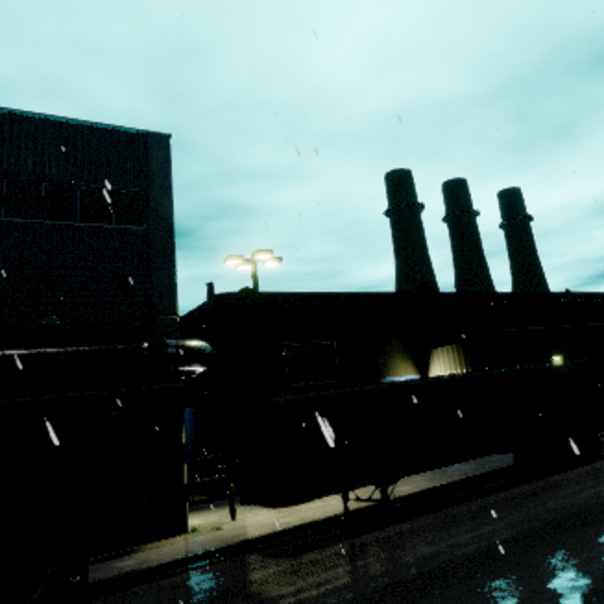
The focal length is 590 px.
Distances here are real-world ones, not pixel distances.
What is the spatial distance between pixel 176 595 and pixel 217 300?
2169cm

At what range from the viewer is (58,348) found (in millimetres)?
20043

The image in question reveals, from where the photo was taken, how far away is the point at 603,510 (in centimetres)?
1481

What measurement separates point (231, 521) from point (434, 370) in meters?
21.6

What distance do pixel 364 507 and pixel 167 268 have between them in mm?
11185

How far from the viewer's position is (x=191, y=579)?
16.1 metres

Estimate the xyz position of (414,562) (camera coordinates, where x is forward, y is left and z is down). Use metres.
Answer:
(13.48, -2.56, 5.58)

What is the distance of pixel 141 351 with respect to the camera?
69.0ft

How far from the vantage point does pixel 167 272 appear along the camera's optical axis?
2340 centimetres

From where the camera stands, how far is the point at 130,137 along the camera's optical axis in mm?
24022

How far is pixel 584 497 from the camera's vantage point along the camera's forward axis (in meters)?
16.8

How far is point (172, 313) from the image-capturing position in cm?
2319

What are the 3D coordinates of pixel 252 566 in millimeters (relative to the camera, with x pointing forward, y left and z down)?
(16255, 1086, 6523)

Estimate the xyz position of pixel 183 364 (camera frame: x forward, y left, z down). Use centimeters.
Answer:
(2187, 392, 202)

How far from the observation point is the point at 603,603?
354 inches
